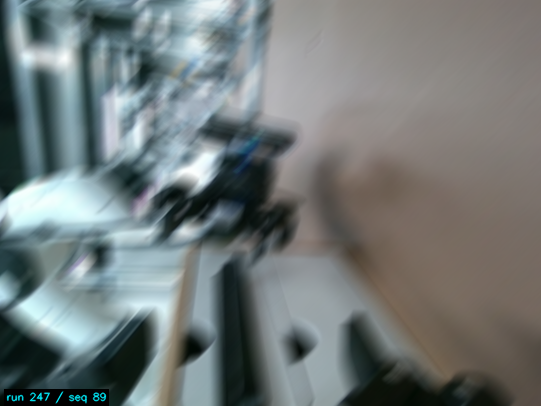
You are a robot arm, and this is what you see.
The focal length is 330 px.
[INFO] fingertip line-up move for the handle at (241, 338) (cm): left: 1, down: 3
